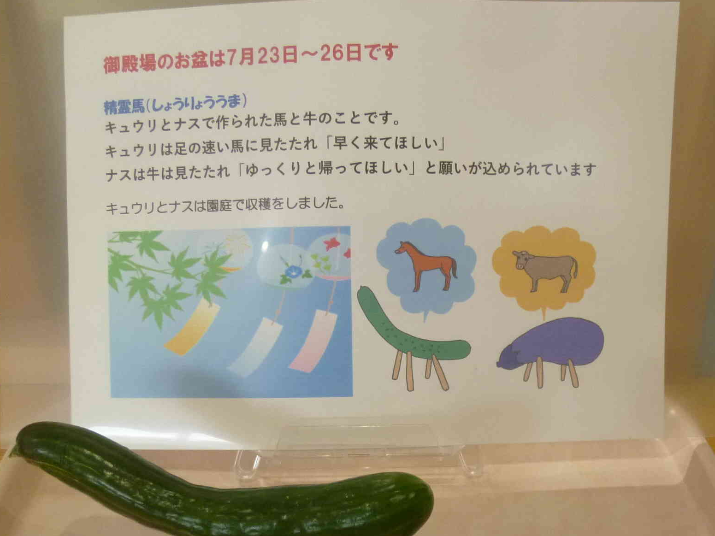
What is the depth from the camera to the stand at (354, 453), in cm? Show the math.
Edge pixels: (236, 455), (464, 451)
Actual span across the line of sight ≈ 12.0 cm
Span in the image = √((464 - 236)² + (455 - 451)²) = 228 px
Focal length ≈ 820 px
Distance = focal length · actual span / span in the image = 820 · 12.0 / 228 = 43.2 cm
